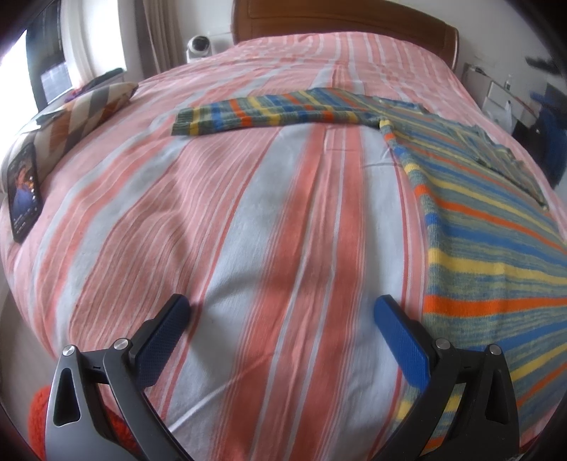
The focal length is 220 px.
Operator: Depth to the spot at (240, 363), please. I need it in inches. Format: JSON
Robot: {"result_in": 3.2}
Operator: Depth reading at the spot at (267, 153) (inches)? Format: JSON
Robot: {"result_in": 6.7}
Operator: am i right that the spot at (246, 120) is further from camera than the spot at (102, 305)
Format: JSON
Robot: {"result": true}
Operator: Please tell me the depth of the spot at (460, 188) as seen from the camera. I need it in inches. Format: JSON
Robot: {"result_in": 5.7}
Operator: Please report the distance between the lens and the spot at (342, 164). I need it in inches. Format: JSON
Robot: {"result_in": 6.3}
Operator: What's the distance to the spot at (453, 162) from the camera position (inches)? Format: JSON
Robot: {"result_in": 6.9}
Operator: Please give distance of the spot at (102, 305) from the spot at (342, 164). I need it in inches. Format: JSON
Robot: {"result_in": 7.5}
